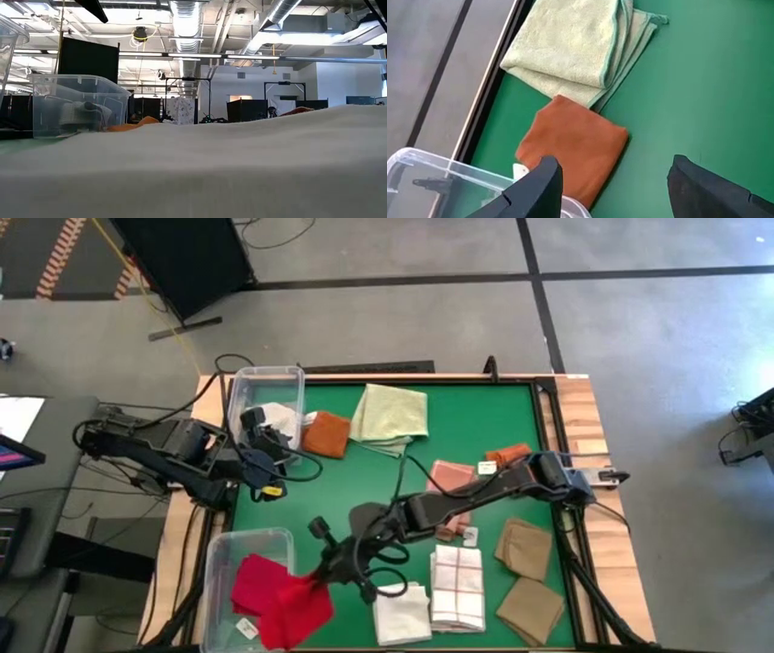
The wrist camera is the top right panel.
Can you see whether the folded rust-orange towel at [573, 146] or the folded pale green towel at [570, 37] is farther from the camera? Tell me briefly.
Answer: The folded pale green towel, it's more distant.
Can you see whether the spot at [403, 25] or the spot at [596, 180] is farther from the camera? Tell me briefly.
Answer: The spot at [403, 25], it's more distant.
Can you see whether the spot at [444, 32] or the spot at [751, 15] is farther from the camera? Tell me briefly.
Answer: The spot at [444, 32], it's more distant.
Tell me how far into the scene the spot at [751, 112] sits, measured from the camera. Round it. Tell me briefly.
Answer: About 34 centimeters from the camera.
What's the straight distance from the spot at [751, 15] over to the folded pale green towel at [570, 37]? Round it. Tell me briefly.
Answer: Around 26 centimeters, point to point.
Distance of the spot at [592, 142] from the lens? Round it. Tell me briefly.
Answer: Approximately 38 centimeters.
How far into the scene is the spot at [721, 37], counting from the camera? Round it. Tell me briefly.
Answer: Approximately 39 centimeters.
